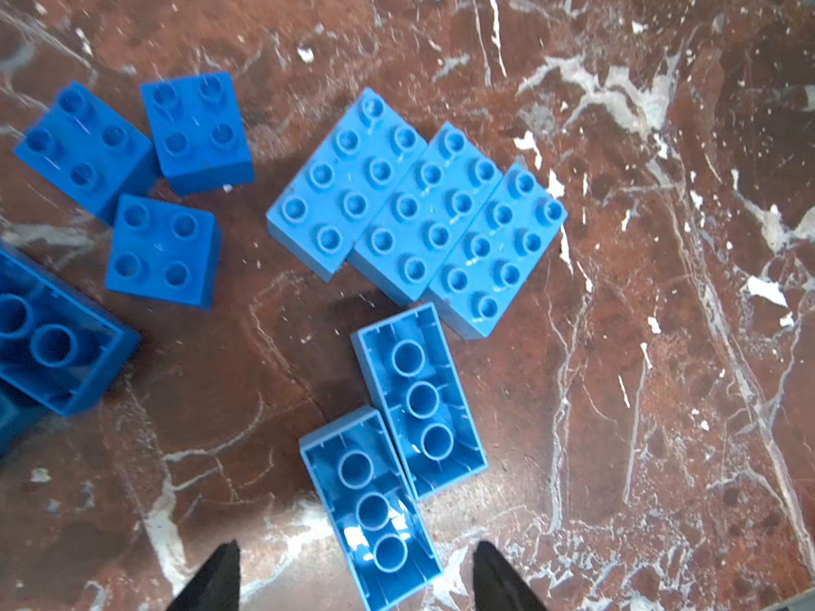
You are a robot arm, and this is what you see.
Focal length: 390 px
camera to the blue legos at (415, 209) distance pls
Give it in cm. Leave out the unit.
15.1
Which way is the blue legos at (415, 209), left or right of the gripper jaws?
right
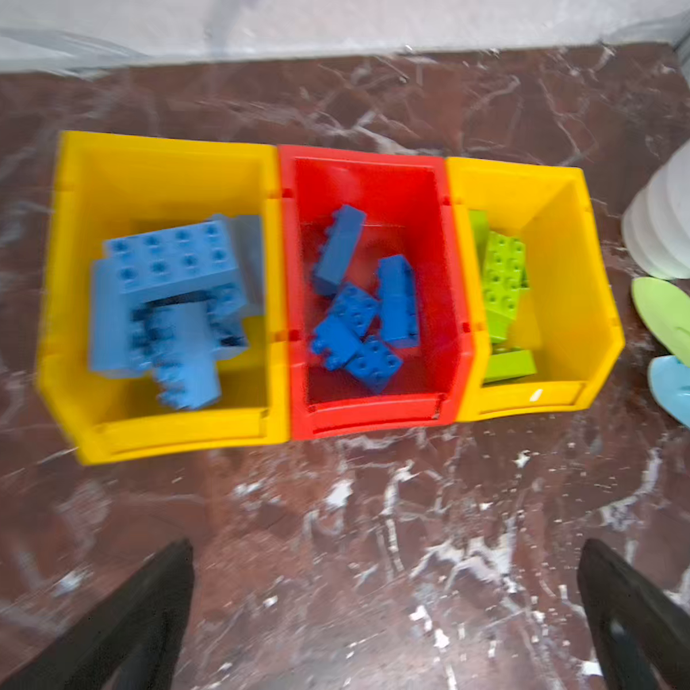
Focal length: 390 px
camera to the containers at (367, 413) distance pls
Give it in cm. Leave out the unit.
27.0
